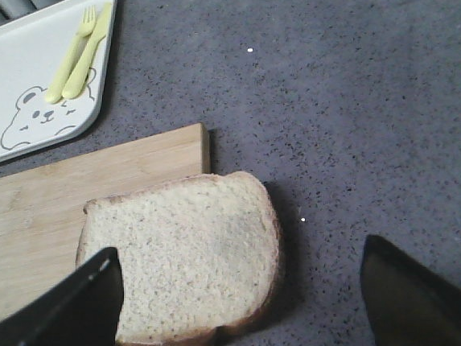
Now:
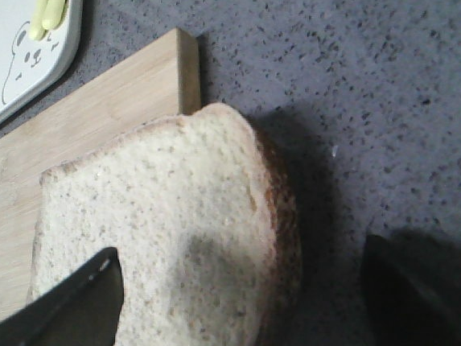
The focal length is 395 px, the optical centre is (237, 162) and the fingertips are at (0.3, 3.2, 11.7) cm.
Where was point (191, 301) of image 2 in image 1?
[223, 279]
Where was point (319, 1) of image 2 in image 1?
[293, 127]
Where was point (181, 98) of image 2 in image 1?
[202, 166]
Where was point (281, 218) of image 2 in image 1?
[280, 235]
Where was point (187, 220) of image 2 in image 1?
[220, 234]
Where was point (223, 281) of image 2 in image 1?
[244, 268]
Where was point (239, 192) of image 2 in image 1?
[255, 220]
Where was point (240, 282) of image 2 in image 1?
[256, 267]
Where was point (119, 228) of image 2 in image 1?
[165, 239]
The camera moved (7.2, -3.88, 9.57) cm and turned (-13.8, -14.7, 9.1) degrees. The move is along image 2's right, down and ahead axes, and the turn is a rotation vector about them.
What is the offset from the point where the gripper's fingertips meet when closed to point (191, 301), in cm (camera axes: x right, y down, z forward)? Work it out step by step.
Same point in image 1: (223, 279)
Lens distortion: small
Corrected for the turn = (223, 279) rotated by (13.8, 14.7, -9.1) degrees = (336, 175)
Shift in x = 336 - 191 = 145 px
Pixels from centre = 336 - 237 = 99 px
Depth = (focal length * move right - pixels from centre * move ahead) / shift = (395 * 7.2 - 99 * 9.57) / 145 = (2844 - 947.43) / 145 = 1896.57 / 145 = 13.1 cm
Right of the camera = (x - centre x) * depth / focal length = (191 - 237) * 13.1 / 395 = -1.5 cm
Down from the camera = (y - centre y) * depth / focal length = (301 - 162) * 13.1 / 395 = 4.6 cm
Offset = (right, down, depth) - fingertips = (-1.5, 4.6, 13.1) - (0.3, 3.2, 11.7) = (-1.8, 1.4, 1.4) cm
Between the fingers? maybe
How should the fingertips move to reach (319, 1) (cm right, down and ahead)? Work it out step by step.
Same point in image 1: (293, 127)
Lens distortion: small
Corrected for the turn = (293, 127) rotated by (13.8, 14.7, -9.1) degrees = (394, 2)
Shift in x = 394 - 319 = 75 px
Pixels from centre = 394 - 237 = 157 px
Depth = (focal length * move right - pixels from centre * move ahead) / shift = (395 * 7.2 - 157 * 9.57) / 75 = (2844 - 1502.49) / 75 = 1341.51 / 75 = 17.9 cm
Right of the camera = (x - centre x) * depth / focal length = (319 - 237) * 17.9 / 395 = 3.7 cm
Down from the camera = (y - centre y) * depth / focal length = (1 - 162) * 17.9 / 395 = -7.3 cm
Offset = (right, down, depth) - fingertips = (3.7, -7.3, 17.9) - (0.3, 3.2, 11.7) = (3.4, -10.5, 6.2) cm
Between the fingers? no
